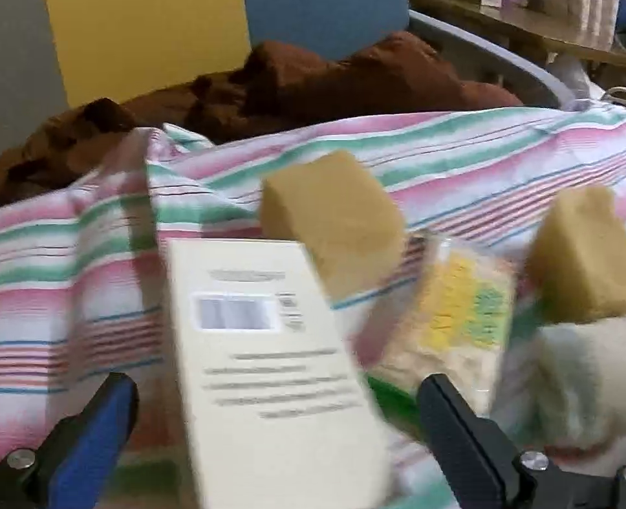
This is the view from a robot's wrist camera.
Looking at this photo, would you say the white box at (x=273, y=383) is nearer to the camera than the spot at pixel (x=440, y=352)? Yep
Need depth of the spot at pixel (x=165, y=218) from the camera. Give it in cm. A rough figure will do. 20 centimeters
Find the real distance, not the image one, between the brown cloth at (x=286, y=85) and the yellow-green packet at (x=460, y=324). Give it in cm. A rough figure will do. 44 centimeters
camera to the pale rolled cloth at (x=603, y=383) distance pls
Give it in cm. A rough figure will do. 12 centimeters
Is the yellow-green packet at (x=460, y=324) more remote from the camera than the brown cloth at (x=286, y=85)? Nope
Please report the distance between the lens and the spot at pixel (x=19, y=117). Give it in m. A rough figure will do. 0.60 meters
